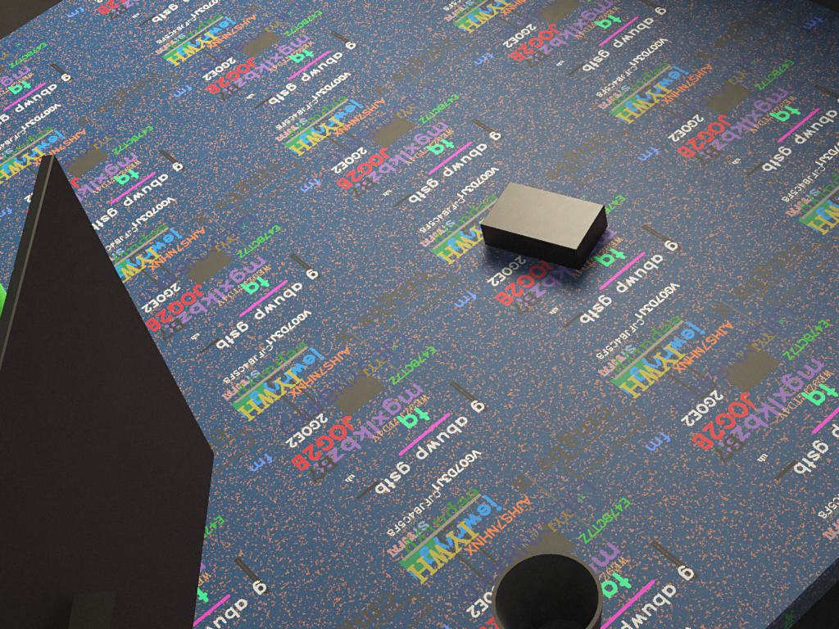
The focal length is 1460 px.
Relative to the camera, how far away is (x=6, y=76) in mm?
1648

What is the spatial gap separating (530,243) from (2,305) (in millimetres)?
485

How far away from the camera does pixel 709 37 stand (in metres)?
1.45

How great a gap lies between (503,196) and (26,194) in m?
0.52

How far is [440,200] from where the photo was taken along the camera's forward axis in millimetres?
1376

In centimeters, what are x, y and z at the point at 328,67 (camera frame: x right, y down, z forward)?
(-9.6, -26.1, 154.1)

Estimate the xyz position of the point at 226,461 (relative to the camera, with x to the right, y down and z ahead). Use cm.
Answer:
(-16.2, 12.4, 122.4)

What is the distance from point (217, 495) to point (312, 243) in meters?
0.28

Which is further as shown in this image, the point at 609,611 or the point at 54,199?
the point at 609,611

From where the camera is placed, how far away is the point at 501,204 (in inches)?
51.83

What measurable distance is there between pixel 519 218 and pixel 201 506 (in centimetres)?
41.0

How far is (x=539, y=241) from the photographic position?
50.36 inches

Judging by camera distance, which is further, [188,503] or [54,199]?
[188,503]

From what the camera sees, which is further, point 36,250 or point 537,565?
point 537,565

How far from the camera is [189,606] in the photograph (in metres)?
1.02

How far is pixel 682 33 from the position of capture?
1461 mm

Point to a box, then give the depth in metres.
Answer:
(544, 225), 1.288 metres

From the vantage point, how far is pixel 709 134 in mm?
1360
